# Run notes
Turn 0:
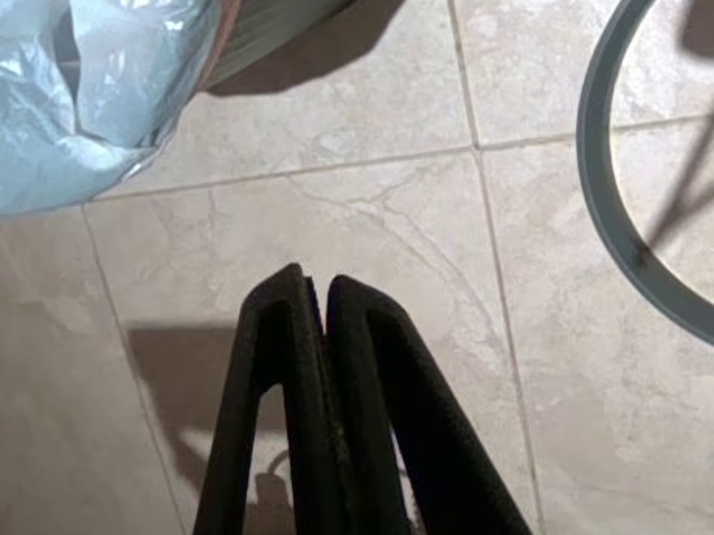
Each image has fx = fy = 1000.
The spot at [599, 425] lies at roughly 63.2 centimeters from the camera.
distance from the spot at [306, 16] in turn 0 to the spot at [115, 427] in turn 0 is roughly 42.2 centimeters
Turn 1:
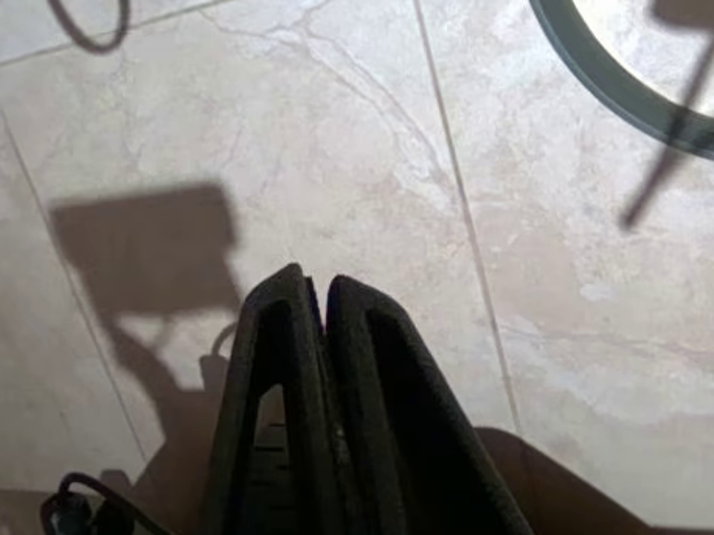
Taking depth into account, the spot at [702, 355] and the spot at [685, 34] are 17.4 centimeters apart.
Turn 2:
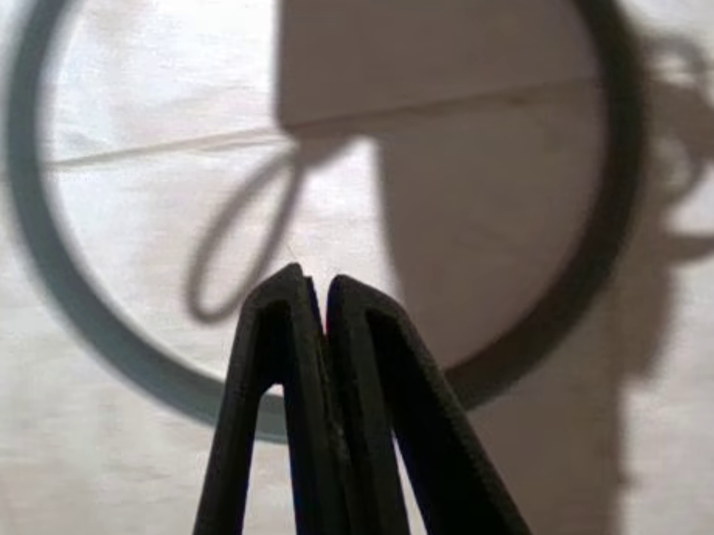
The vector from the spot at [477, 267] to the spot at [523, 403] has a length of 7.0 centimeters.
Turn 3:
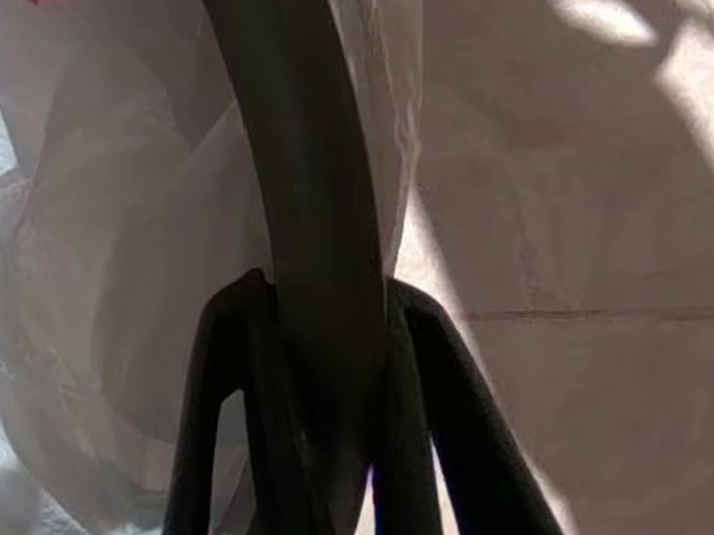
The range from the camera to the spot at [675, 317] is 43.2 centimeters.
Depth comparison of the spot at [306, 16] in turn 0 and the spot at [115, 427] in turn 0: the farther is the spot at [115, 427] in turn 0.
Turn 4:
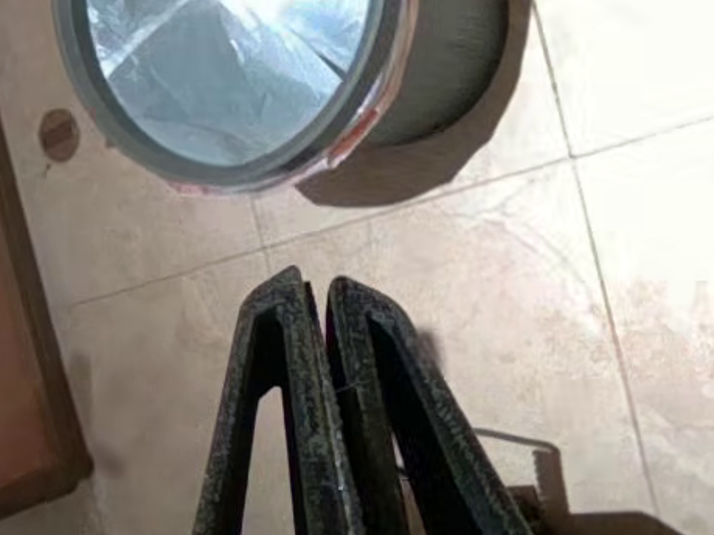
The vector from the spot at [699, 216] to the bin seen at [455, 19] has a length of 23.6 centimeters.
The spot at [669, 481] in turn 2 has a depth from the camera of 47.4 centimeters.
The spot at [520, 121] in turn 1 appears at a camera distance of 54.7 centimeters.
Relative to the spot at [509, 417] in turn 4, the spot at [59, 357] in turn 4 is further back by 24.3 centimeters.
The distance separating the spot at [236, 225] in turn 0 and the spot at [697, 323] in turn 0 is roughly 29.6 centimeters.
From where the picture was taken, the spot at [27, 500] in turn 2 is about 48.8 centimeters away.
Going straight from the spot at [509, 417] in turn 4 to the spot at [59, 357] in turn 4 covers 52.9 centimeters.
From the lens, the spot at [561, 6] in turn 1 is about 51.4 centimeters away.
